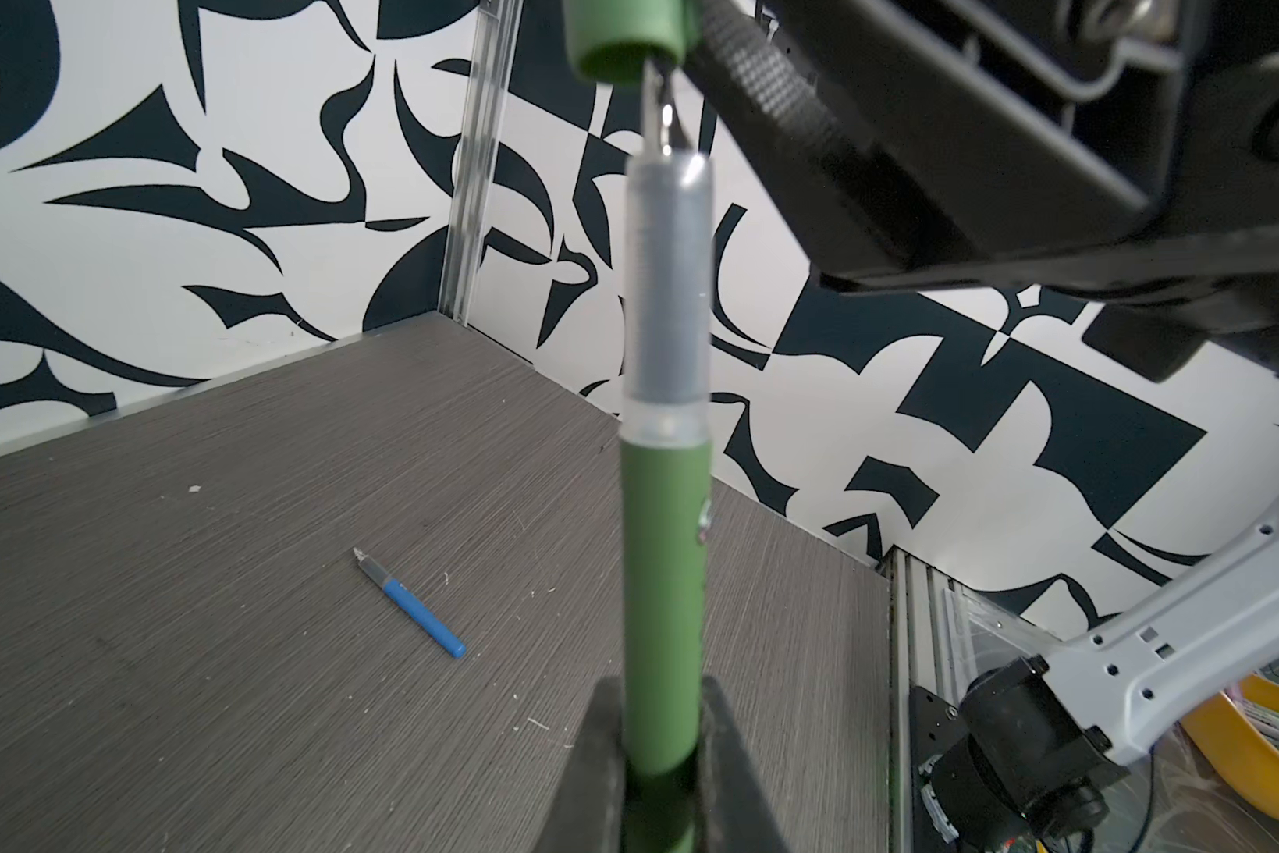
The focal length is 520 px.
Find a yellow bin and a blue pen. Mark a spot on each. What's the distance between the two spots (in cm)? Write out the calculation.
Yellow bin: at (1255, 775), depth ≈ 53.0 cm
Blue pen: at (371, 566), depth ≈ 41.8 cm
Offset in the image plane ≈ 86.8 cm
Depth offset = 53.0 - 41.8 = 11.2 cm
Distance = sqrt(offset in the image plane^2 + depth offset^2) = sqrt(86.8^2 + 11.2^2) = 87.5 cm
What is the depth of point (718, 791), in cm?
6.9
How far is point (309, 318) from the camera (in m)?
0.626
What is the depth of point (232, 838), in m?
0.276
